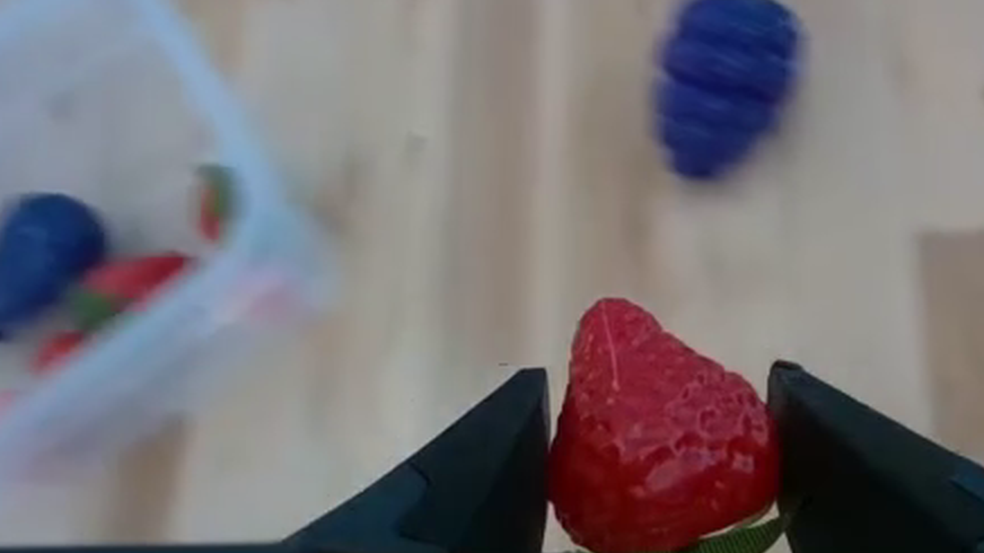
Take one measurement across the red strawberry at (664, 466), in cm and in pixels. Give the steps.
True size ~ 2.8 cm
Endpoints: (646, 552), (689, 349)
Size in pixels = sqrt((689 - 646)**2 + (552 - 349)**2) = 208 px
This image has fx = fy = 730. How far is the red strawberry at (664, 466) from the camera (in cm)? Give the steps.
Distance from the camera = focal length * true size / size in pixels = 730 * 2.8 / 208 = 9.8 cm
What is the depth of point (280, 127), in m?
0.300
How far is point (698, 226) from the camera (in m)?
0.267
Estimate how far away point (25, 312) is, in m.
0.265
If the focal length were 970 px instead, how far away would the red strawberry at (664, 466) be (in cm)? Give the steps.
Distance from the camera = focal length * true size / size in pixels = 970 * 2.8 / 208 = 13.1 cm
